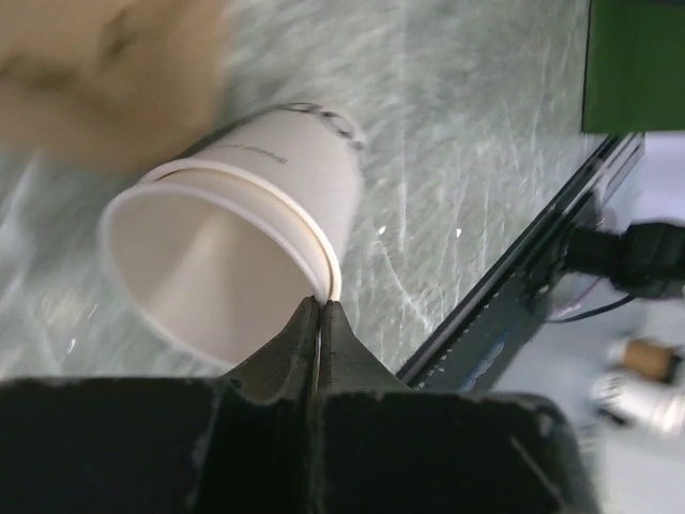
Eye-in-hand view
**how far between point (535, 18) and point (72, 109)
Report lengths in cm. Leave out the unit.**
43.9

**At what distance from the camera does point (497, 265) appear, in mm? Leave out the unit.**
468

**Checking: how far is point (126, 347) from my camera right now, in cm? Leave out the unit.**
22.7

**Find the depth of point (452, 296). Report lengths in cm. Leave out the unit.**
42.2

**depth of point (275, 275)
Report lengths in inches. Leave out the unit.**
7.3

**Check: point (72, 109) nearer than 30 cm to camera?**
yep

